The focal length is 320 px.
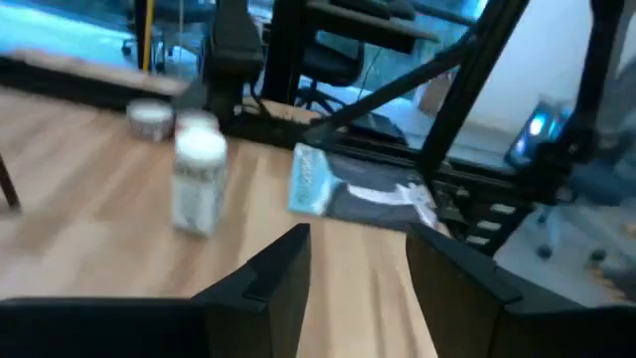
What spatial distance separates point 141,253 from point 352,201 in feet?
0.892

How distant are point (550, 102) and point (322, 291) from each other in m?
2.997

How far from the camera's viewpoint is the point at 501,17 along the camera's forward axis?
1.406 ft

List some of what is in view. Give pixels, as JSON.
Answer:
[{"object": "clear jar", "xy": [199, 184]}]

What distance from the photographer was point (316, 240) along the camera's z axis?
391mm

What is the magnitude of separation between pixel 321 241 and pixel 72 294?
245mm

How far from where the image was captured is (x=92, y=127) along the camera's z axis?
462 mm

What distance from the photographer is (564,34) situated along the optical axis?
8.405 feet

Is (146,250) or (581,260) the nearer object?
(146,250)

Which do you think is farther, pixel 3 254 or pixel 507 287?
pixel 3 254

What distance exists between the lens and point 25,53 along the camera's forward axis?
0.572m

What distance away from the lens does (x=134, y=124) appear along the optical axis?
44.6cm

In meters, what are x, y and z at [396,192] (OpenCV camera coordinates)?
(0.119, 0.017, 0.509)

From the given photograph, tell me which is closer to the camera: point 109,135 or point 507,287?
point 507,287

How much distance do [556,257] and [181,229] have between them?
2190mm

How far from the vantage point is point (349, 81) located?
86.46 inches

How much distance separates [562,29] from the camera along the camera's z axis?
254.9 cm

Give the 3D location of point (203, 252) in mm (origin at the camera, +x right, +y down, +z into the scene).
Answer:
(-123, 73, 335)
